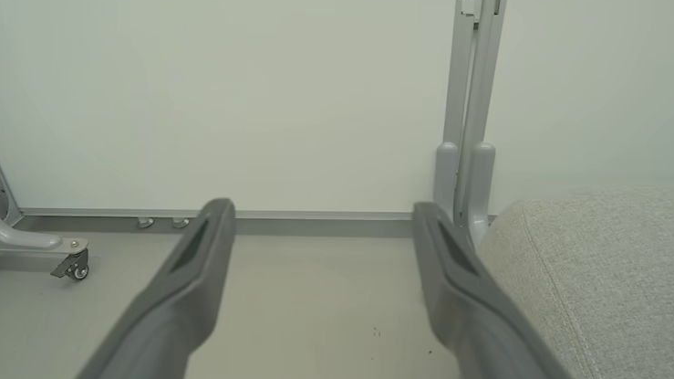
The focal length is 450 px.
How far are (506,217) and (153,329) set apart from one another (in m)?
0.494

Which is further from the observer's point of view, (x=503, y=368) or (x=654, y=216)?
(x=654, y=216)

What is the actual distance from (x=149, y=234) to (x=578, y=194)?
0.875 metres

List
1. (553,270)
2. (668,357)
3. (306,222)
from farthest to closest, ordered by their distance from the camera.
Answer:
1. (306,222)
2. (553,270)
3. (668,357)

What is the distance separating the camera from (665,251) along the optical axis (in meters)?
0.384

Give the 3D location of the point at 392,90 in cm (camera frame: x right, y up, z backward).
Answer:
(9.9, 17.6, -80.5)

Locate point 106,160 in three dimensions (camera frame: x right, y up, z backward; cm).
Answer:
(-48.2, 6.0, -89.8)

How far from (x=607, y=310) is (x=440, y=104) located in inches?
20.67

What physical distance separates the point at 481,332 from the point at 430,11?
742 mm

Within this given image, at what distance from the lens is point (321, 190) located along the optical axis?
36.01 inches

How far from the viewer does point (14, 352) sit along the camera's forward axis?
0.735m

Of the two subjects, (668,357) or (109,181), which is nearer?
(668,357)

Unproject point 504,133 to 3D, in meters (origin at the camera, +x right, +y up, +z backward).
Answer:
(0.304, 0.101, -0.832)

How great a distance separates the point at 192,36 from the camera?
2.509ft

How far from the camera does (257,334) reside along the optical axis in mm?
762

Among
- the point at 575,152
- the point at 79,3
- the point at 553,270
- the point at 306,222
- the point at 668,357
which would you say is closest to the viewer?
the point at 668,357

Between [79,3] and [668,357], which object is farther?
[79,3]

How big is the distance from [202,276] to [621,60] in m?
0.863

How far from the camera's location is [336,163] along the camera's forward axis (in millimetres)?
883

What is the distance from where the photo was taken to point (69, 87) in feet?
2.685

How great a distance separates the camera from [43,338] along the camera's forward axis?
2.486ft

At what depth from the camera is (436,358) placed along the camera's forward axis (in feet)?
2.348

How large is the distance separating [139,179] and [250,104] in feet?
1.003
